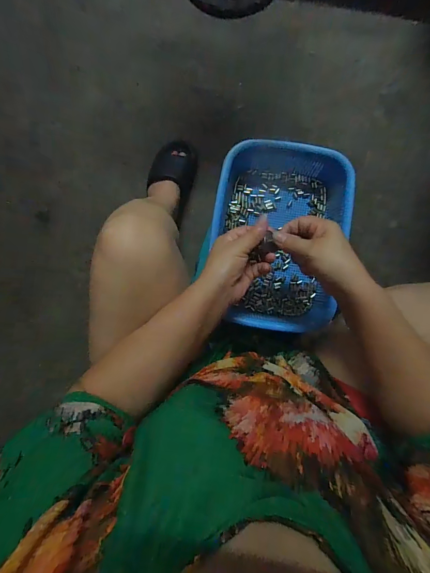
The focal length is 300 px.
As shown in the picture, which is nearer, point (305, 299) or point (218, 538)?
point (218, 538)

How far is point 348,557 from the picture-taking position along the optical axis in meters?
0.184

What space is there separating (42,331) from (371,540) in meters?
0.939

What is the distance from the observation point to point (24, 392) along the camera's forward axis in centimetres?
88.8

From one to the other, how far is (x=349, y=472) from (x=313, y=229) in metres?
0.262

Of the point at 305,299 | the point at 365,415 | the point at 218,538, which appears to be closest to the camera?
the point at 218,538

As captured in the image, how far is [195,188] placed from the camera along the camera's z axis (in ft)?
2.867

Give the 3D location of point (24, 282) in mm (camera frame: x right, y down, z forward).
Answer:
(-545, -11, 865)

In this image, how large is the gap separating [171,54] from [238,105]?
0.214m

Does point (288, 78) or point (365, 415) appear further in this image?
point (288, 78)

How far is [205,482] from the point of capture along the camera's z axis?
221 mm

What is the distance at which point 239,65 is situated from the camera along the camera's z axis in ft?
2.725

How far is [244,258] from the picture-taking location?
1.251 ft

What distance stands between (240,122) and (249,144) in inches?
18.75

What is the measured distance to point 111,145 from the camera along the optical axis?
2.638 ft

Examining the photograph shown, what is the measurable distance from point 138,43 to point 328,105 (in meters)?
0.515

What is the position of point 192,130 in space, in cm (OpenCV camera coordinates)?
(-6.5, -44.1, 85.6)

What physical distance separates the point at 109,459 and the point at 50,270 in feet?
2.506

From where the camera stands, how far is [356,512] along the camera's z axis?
8.55 inches

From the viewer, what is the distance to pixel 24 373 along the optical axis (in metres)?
0.888

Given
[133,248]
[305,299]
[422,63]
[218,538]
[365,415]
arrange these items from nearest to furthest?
1. [218,538]
2. [133,248]
3. [365,415]
4. [305,299]
5. [422,63]

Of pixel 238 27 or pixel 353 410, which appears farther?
pixel 238 27

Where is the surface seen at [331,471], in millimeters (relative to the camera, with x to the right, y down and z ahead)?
(97, 154, 252)
